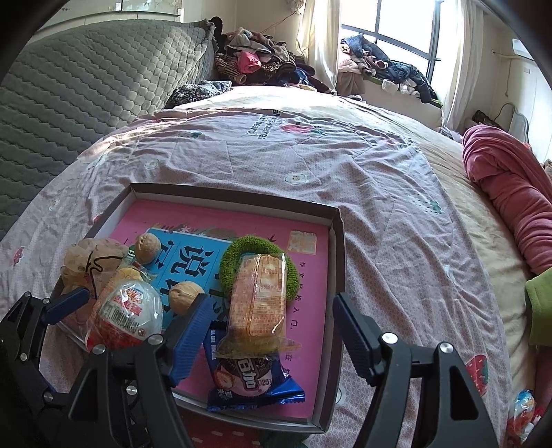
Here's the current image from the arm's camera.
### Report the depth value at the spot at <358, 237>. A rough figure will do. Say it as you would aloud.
twenty-five centimetres

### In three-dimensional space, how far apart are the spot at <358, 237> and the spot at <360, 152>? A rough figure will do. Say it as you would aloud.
twenty-six centimetres

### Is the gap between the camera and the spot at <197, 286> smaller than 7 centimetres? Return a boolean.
false

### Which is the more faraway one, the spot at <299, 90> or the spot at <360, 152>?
the spot at <299, 90>

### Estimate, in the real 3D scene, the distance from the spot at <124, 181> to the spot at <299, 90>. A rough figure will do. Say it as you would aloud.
one hundred twenty-two centimetres

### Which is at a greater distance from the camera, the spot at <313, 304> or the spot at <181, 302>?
the spot at <313, 304>

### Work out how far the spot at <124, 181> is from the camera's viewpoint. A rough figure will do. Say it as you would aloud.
thirty-one centimetres

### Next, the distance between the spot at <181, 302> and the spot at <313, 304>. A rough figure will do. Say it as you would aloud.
twelve centimetres

